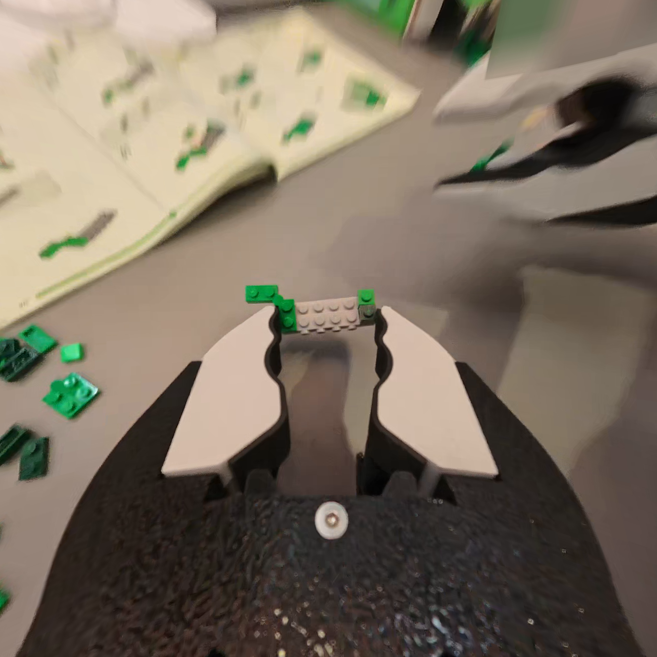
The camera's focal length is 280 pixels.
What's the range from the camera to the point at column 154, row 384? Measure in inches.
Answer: 5.5 inches
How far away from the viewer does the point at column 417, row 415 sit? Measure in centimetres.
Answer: 7.4 centimetres
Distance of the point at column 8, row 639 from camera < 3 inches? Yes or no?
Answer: no
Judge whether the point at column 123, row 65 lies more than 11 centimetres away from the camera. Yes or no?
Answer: yes
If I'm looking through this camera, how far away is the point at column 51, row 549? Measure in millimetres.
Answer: 111 millimetres
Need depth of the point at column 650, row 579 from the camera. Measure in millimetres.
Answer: 148 millimetres
